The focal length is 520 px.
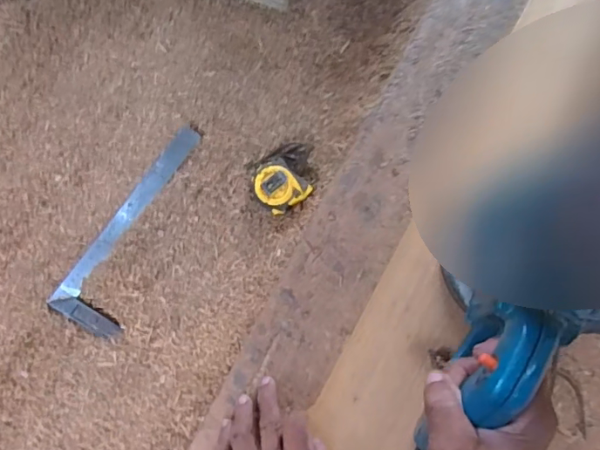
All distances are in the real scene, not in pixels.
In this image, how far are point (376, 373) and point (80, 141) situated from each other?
50.1cm

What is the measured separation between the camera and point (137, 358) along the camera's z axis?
695mm

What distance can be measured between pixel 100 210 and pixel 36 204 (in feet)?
0.31

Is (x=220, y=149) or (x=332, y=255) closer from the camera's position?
(x=332, y=255)

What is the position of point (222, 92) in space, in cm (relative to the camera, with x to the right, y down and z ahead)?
(-10.7, -18.3, 70.9)

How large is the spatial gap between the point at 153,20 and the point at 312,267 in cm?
45.0

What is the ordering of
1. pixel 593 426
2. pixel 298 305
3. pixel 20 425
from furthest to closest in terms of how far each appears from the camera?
pixel 593 426, pixel 20 425, pixel 298 305

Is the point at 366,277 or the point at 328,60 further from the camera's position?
the point at 328,60

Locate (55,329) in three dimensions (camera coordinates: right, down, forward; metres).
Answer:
(-0.331, 0.141, 0.680)

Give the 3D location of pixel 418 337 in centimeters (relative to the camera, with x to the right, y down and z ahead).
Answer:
(11.1, 10.7, 49.5)

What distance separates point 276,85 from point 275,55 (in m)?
0.04

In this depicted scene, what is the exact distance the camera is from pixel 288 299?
544 millimetres

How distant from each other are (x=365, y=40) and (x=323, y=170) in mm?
191

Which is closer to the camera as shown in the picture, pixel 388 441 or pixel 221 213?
pixel 388 441

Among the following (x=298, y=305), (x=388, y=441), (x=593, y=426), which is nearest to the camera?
(x=388, y=441)

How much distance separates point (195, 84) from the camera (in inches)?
27.79

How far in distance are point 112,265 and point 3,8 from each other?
1.286 feet

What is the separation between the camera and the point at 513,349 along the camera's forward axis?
0.35 metres

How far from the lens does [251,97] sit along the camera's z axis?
71.5 cm

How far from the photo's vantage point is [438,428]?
0.36 meters

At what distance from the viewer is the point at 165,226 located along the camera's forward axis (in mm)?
695

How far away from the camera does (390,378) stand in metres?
0.49

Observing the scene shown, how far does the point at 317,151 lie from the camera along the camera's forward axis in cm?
70.5
